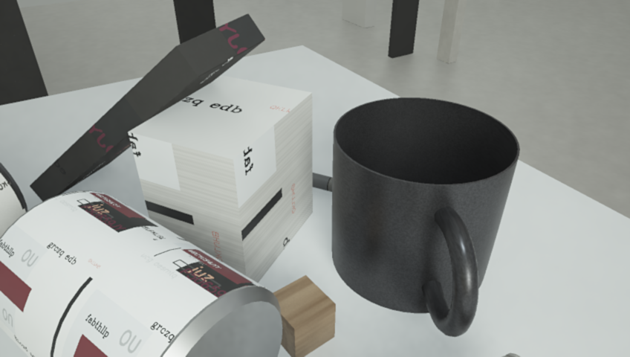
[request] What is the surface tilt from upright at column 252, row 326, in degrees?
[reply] 0 degrees
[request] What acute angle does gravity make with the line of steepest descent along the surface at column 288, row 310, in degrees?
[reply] 90 degrees
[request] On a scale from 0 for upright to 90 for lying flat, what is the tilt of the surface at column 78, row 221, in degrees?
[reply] 89 degrees
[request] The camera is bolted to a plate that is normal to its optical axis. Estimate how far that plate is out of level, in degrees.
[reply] 56 degrees
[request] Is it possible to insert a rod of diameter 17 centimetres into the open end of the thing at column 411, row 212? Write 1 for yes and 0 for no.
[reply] 0
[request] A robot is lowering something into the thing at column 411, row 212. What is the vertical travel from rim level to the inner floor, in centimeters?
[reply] 8 centimetres
